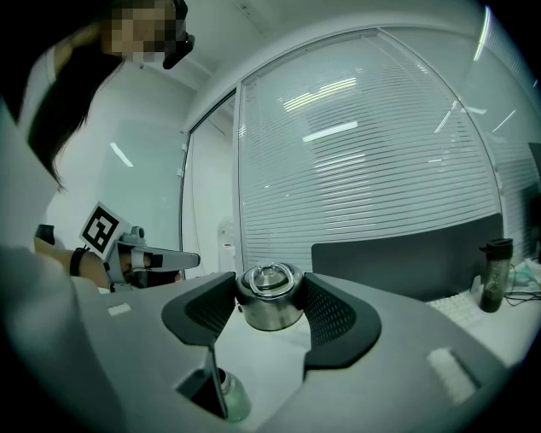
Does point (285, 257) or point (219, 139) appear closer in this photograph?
point (285, 257)

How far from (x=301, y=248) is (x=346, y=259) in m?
0.175

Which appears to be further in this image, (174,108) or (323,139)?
(174,108)

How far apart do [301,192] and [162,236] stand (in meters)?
1.280

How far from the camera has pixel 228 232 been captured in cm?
179.7

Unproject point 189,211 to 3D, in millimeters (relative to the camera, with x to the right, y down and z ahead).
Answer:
(-1022, -59, 1460)

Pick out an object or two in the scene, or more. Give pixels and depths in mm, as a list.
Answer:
- steel lid [269,298]: 76 mm

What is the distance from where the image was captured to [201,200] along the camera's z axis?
5.345 feet

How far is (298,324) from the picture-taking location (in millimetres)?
335

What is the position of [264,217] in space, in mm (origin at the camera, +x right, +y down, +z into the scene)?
(-30, 4, 594)

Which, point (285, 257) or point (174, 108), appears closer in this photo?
point (285, 257)

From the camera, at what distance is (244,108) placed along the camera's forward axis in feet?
2.402

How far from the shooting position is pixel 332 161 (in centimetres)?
43.4

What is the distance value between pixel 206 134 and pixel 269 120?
1741 millimetres

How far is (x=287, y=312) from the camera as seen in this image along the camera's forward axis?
81 millimetres

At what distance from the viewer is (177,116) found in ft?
3.826

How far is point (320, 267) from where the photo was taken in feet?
1.337

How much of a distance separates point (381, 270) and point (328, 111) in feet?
2.104
